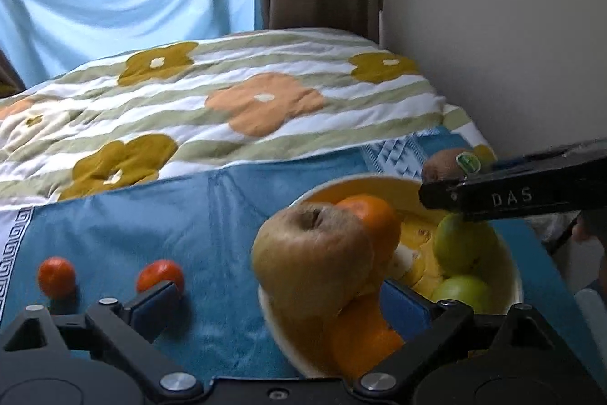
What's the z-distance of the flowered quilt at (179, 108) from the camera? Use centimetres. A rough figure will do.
About 80 centimetres from the camera.
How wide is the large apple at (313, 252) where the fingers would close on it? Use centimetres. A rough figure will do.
Probably around 7 centimetres.
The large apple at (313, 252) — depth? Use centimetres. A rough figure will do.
Estimated at 18 centimetres.
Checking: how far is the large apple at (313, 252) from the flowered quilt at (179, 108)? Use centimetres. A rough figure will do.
Around 72 centimetres, point to point.
